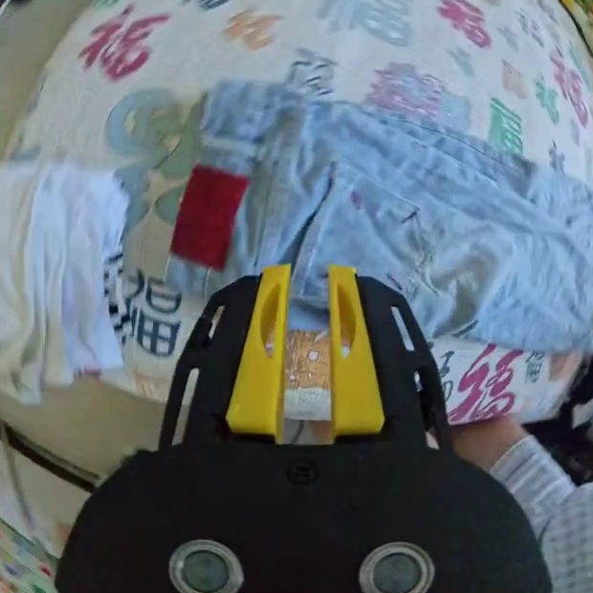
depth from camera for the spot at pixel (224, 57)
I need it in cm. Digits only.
25.6
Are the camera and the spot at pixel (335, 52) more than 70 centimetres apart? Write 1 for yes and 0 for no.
0
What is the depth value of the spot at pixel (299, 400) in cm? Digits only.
38.2
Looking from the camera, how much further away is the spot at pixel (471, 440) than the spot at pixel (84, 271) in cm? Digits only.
29.6
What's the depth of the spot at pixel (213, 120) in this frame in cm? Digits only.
26.9
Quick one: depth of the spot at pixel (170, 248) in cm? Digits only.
30.3
